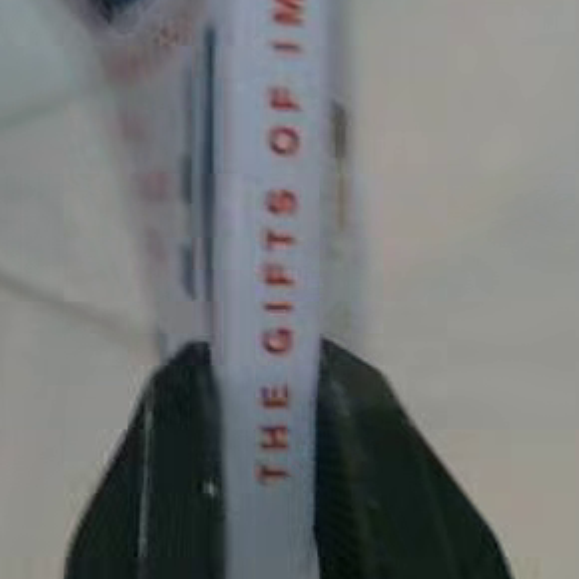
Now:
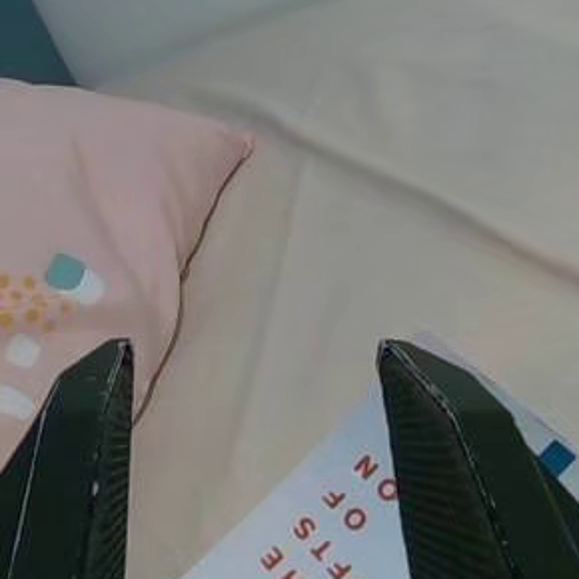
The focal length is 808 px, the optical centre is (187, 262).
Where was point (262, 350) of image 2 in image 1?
out of view
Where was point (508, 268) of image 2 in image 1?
hidden
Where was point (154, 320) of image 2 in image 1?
out of view
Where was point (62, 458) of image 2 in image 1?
on the gripper
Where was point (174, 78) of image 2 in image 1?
out of view
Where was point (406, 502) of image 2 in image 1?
on the gripper
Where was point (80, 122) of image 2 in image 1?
out of view
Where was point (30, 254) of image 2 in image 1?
out of view
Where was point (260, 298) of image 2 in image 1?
out of view
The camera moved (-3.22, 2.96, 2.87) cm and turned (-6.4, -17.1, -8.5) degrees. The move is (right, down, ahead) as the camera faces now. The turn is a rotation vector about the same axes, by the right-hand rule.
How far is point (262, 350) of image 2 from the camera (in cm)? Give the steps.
In image 1: out of view, so can't triangulate
Estimated depth ≈ 45.3 cm
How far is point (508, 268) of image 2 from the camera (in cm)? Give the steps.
In image 1: hidden, so can't triangulate
Estimated depth ≈ 41.5 cm
